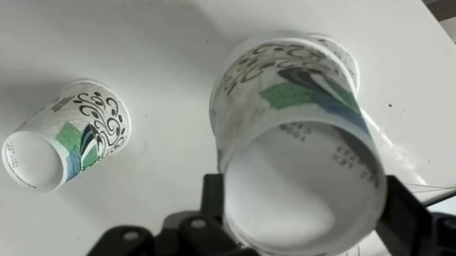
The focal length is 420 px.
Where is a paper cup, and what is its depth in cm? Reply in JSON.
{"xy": [76, 131], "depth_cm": 37.6}
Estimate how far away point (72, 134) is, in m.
0.371
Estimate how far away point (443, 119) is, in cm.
39.3
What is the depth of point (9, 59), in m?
0.449
